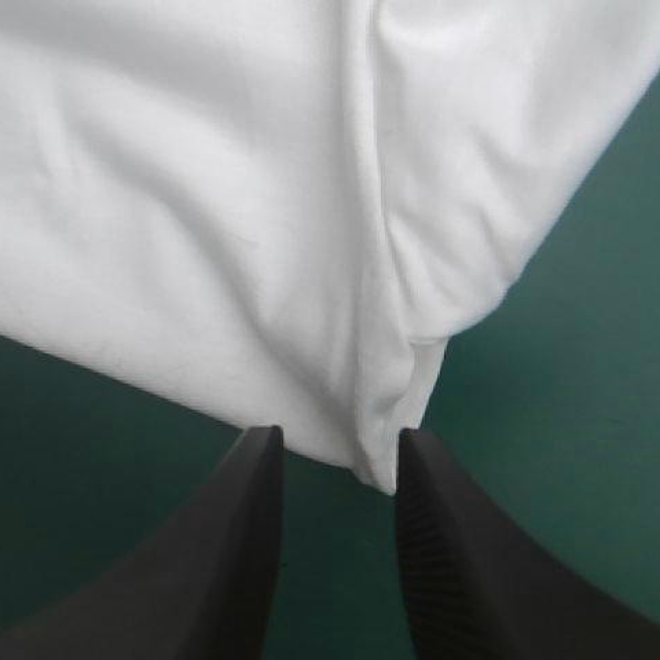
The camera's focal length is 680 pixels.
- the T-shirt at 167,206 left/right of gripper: Left.
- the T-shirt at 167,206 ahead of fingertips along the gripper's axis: 0.084m.
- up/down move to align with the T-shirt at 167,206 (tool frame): Up: 0.030m.
